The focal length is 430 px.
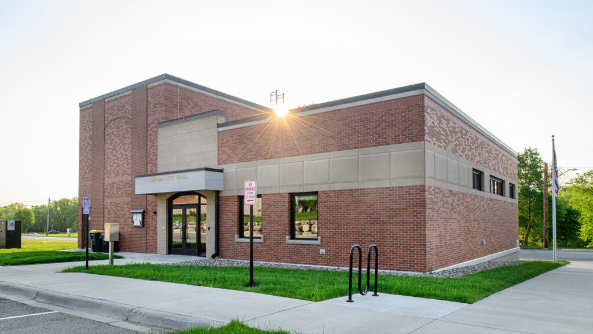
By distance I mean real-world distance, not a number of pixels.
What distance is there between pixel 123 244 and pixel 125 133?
19.8 feet

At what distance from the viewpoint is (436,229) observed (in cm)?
1369

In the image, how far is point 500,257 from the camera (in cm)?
2103

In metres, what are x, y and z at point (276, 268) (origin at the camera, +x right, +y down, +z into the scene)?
(-0.66, 3.36, 14.36)

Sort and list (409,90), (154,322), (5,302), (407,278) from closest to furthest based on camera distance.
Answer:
1. (154,322)
2. (5,302)
3. (407,278)
4. (409,90)

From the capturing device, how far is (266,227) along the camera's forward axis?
16.7m

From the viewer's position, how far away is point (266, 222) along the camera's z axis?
54.8ft

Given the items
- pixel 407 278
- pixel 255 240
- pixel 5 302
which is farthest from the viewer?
pixel 255 240

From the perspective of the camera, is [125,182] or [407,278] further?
[125,182]

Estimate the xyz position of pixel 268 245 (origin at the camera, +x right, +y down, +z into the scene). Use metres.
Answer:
(-1.05, 3.00, 16.52)

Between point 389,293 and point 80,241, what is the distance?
22.6 m

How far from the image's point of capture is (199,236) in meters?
19.4

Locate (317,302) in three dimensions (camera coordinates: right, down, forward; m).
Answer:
(0.40, 2.62, 8.35)

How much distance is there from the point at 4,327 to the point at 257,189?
10692 mm

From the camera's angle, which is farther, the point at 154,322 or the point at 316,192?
the point at 316,192

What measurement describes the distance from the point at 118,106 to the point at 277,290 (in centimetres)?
1879

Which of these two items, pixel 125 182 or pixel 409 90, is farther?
pixel 125 182

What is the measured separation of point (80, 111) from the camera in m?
27.4

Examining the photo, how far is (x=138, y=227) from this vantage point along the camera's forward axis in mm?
22156

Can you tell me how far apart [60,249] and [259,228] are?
1506 centimetres

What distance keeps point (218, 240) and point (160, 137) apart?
6474 millimetres

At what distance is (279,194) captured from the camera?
16.4 metres

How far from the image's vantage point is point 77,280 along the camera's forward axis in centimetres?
1170
